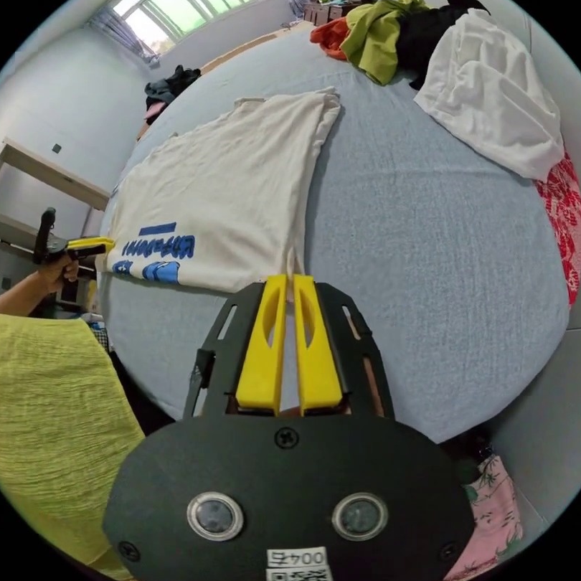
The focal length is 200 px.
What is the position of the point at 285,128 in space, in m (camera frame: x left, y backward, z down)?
(0.008, -0.228, -0.228)

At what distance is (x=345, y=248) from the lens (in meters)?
0.183

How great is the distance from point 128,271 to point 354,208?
1.216 ft

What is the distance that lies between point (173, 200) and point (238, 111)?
0.700 feet

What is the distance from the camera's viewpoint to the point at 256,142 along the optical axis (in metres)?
0.245

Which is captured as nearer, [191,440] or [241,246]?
[191,440]

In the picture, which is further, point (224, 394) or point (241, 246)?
point (241, 246)

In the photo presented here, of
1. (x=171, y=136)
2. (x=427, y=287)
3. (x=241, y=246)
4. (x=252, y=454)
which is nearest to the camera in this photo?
(x=252, y=454)

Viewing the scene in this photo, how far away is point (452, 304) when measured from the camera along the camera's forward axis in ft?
0.458

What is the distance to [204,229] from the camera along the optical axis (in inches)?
9.50

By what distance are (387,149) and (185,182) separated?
12.51 inches

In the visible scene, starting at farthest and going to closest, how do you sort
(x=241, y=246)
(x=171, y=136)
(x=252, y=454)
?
(x=171, y=136)
(x=241, y=246)
(x=252, y=454)

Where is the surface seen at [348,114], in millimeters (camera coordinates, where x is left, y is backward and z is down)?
(-82, -210, -248)

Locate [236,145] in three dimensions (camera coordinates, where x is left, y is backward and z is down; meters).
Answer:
(0.086, -0.262, -0.229)

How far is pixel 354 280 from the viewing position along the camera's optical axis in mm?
174

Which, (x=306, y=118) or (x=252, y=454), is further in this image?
(x=306, y=118)

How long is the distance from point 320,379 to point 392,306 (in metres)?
0.121

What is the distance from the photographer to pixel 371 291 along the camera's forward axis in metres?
0.168

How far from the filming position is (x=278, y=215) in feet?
0.645

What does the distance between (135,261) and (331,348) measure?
1.213 ft

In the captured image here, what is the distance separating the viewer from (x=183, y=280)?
0.771ft

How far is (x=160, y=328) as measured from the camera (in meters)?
0.255

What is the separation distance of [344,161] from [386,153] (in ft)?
0.168
